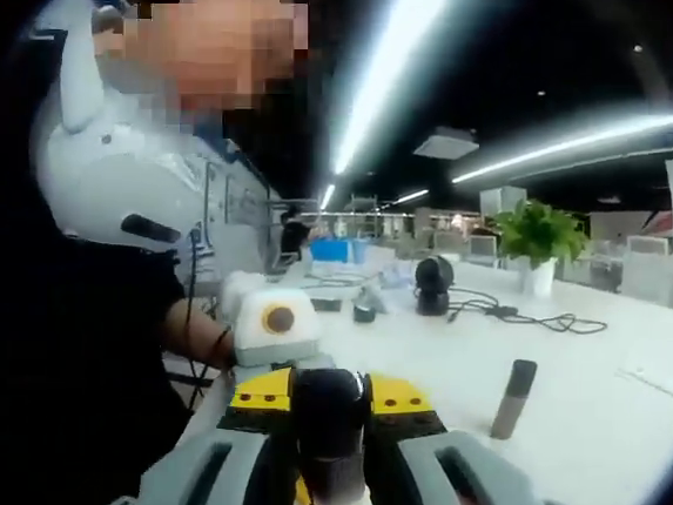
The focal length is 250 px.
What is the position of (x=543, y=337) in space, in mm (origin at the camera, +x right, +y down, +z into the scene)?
(397, 164, 335)

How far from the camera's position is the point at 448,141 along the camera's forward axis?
10.544ft

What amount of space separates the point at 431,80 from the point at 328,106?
1398 millimetres

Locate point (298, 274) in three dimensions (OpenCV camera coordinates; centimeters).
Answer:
(-17.5, 10.1, 115.5)

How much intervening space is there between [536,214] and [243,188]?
13.513 feet

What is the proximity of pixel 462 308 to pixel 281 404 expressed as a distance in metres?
0.60

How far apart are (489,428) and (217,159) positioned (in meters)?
3.47

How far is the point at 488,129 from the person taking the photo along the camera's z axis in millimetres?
2846

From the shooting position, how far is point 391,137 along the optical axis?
3.73 m

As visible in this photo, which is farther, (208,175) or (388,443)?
(208,175)

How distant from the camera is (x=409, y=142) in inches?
149.50

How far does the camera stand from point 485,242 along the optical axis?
2.94m

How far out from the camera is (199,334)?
1.048 feet

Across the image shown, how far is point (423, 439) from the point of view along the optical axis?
0.05 m

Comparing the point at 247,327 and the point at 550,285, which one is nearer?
the point at 247,327

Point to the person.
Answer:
(95, 352)

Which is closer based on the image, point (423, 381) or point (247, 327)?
point (247, 327)

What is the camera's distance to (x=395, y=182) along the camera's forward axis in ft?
18.18
